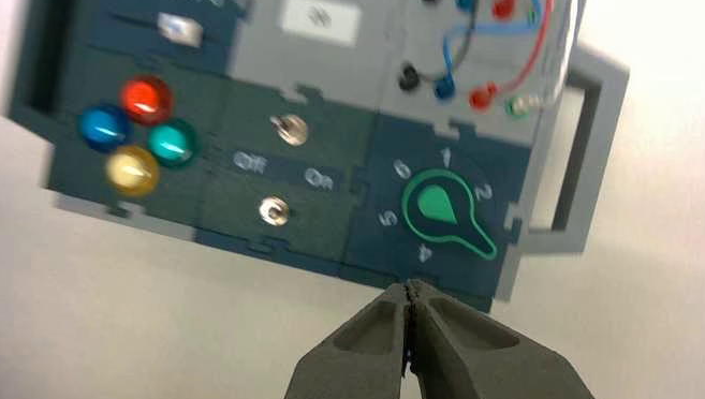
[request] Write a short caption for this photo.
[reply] Gripper above a board of controls
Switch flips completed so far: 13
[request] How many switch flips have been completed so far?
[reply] So far, 13 switch flips have been completed.
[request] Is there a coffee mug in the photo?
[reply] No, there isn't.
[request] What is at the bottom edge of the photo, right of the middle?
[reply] It is a dark gripper with its jaws close together.
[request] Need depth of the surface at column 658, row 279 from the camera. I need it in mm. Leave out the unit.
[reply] 348
